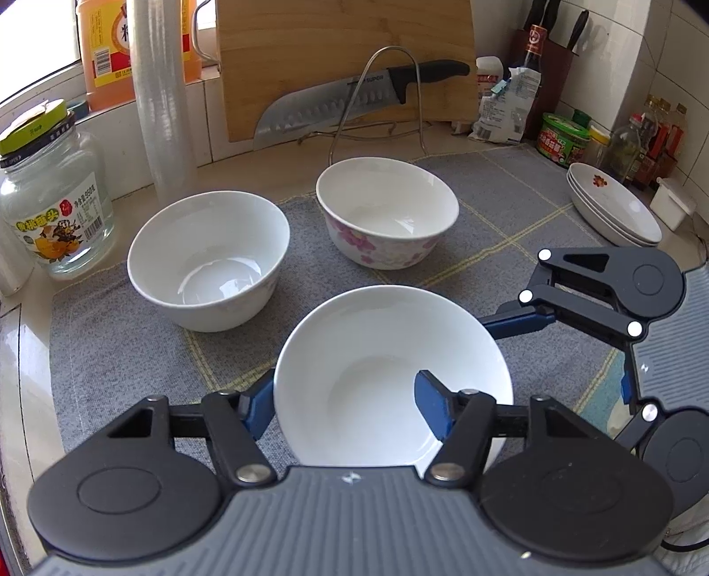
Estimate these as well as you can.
How far is the surface at x=219, y=429 to the surface at x=188, y=296? (Unit: centimetres) Round it. Digits only.

17

What's the depth of the surface at x=126, y=355 in this frame? (Unit: centimetres) Round it. Digits only.

19

Find the depth of the surface at x=98, y=291. (Unit: centimetres) Round it. Digits only.

22

Give the depth of the surface at x=446, y=328 relative to the camera. (Unit: centimetres) Round it. Digits only.

17

i need the depth for the surface at x=188, y=296
(Unit: centimetres) Round it. Digits only.

22

From the camera, how far is the surface at x=621, y=366? (Unit: centimetres) Round it. Digits only.

22

Depth to the surface at x=219, y=429, please. (Unit: centimetres) Round it. Digits only.

8

Estimate the true distance between the surface at x=103, y=417 and the surface at x=126, y=355. (Unit: centimetres) Round it. Digits only.

5

